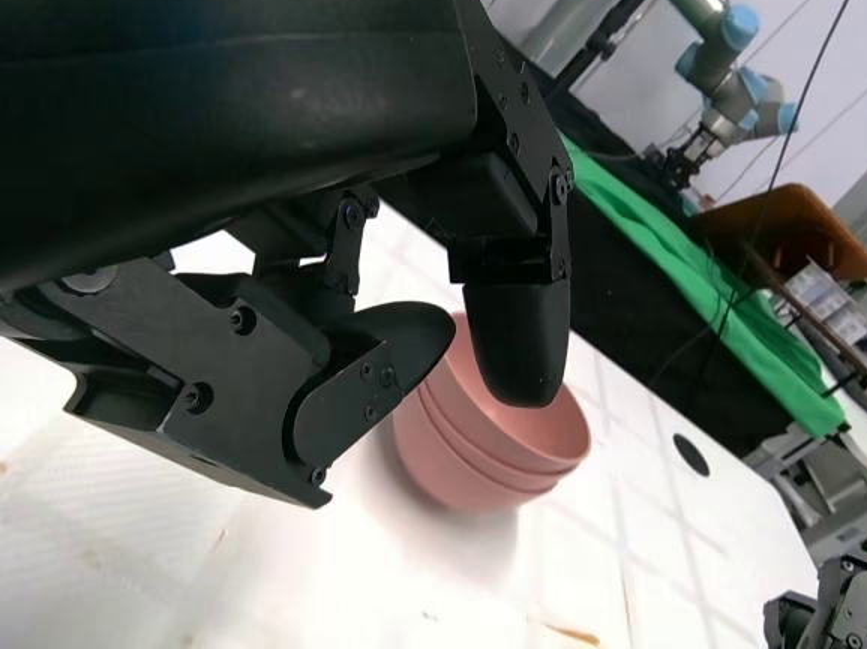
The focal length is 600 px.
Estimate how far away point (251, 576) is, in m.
0.256
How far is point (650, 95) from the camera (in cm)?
194.5
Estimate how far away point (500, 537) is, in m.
0.377
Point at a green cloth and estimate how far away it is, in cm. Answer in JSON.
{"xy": [675, 276], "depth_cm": 93.1}
